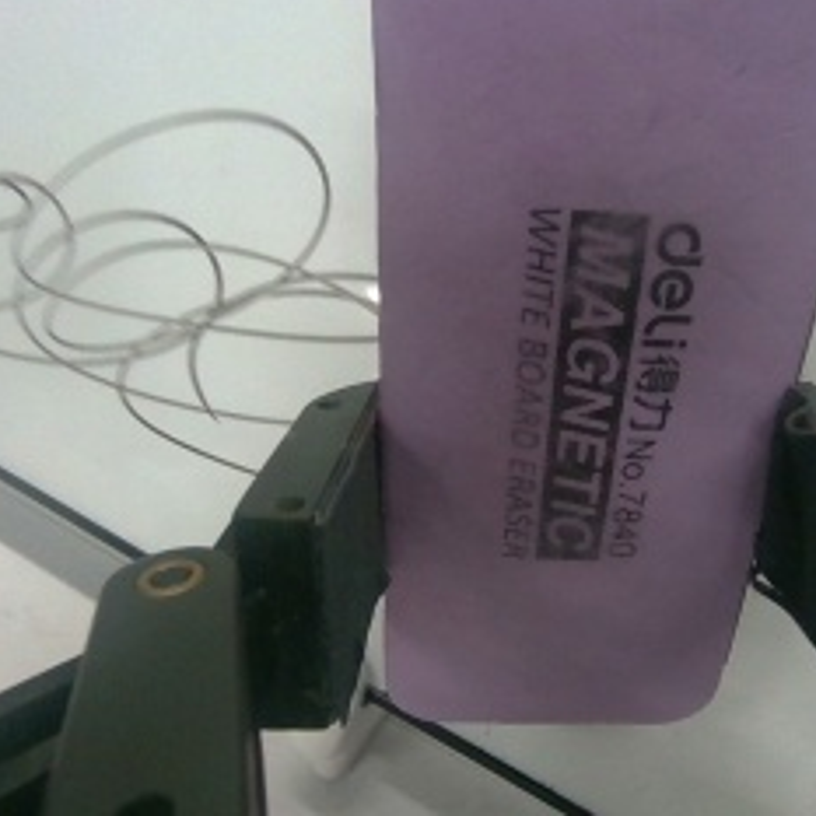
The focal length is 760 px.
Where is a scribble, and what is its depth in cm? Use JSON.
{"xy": [57, 264], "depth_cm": 18.4}
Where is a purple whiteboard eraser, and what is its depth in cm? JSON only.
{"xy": [625, 113], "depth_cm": 7.8}
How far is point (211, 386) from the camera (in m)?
0.17
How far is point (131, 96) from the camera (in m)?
0.17
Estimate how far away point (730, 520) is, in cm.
9.3
